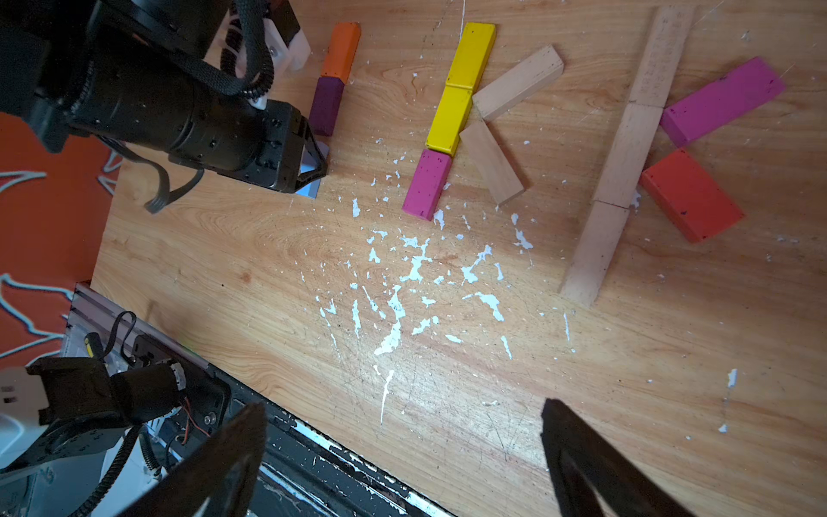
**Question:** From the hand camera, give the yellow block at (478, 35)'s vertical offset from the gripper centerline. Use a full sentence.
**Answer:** Viewed through the wrist-mounted camera, the yellow block at (478, 35) is displaced vertically from the gripper's boresight by 0.138m up.

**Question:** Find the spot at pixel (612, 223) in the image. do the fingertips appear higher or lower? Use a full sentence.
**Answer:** The fingertips are lower in the image.

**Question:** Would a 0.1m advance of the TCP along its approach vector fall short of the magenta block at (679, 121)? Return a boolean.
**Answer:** true

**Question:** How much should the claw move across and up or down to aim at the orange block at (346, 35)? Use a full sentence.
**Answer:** To point right at the orange block at (346, 35), I need to shift 0.073m to the left and 0.149m up.

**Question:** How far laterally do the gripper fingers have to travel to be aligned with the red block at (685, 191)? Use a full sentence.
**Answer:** To line the gripper up with the red block at (685, 191), it needs to move 0.202m to the right.

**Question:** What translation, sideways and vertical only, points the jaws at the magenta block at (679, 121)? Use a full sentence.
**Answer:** Depth aside, aligning with the magenta block at (679, 121) needs a move of 0.202m to the right and 0.073m up.

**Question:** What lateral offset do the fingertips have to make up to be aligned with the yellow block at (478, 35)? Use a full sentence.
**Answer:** The arm's lateral step to align the jaws with the yellow block at (478, 35) is 0.067m to the right.

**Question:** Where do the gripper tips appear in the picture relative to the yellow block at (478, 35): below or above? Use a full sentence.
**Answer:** The gripper tips appear below the yellow block at (478, 35) in the picture.

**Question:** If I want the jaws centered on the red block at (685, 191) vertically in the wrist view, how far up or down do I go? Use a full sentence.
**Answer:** In the eye-in-hand camera, the up/down gap between the gripper's aim and the red block at (685, 191) is 0.031m up.

